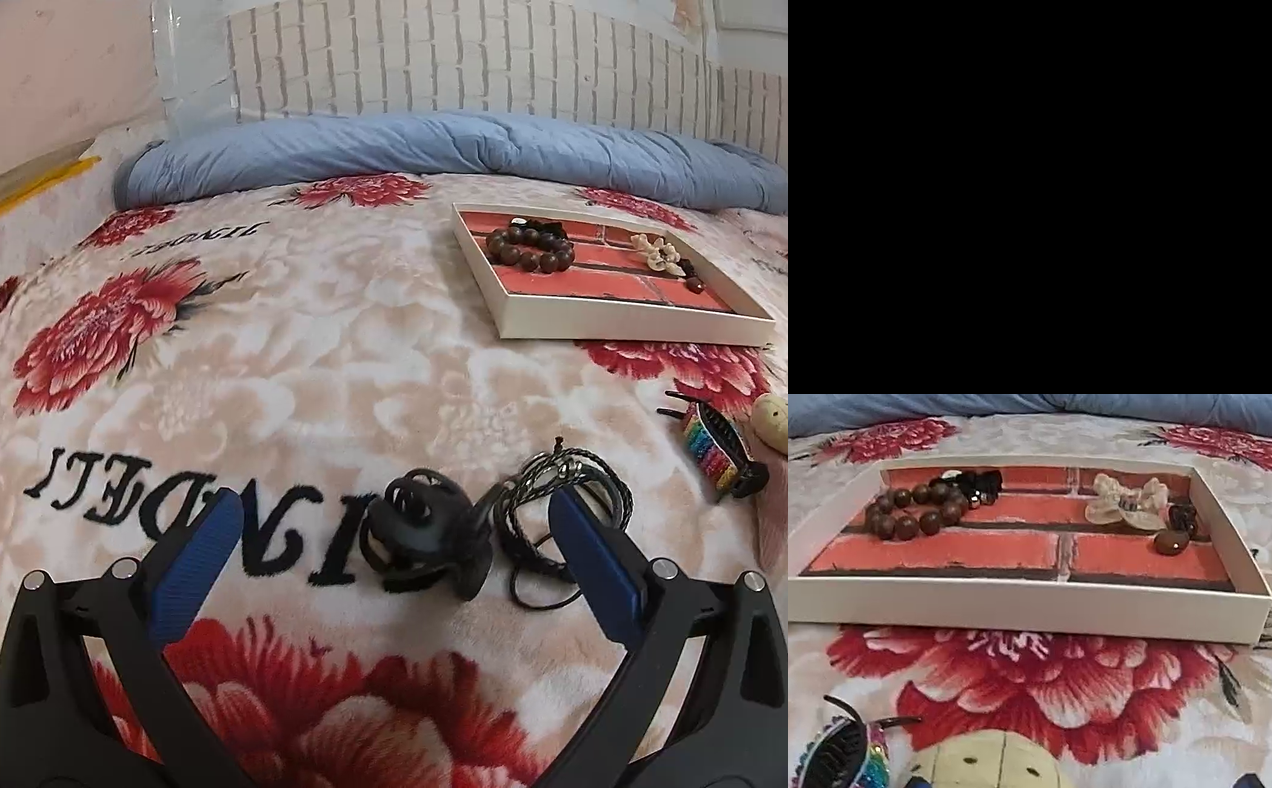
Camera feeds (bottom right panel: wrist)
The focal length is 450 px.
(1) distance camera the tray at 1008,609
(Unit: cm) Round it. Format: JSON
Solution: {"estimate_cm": 24}
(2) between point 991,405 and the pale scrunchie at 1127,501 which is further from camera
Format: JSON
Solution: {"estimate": "point 991,405"}
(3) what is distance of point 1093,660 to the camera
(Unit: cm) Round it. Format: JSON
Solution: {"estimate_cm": 24}
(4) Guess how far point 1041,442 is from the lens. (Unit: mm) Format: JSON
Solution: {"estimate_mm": 607}
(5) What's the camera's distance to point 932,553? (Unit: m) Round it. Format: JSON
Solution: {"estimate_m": 0.33}
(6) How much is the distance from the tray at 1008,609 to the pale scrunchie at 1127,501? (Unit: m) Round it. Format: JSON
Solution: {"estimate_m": 0.17}
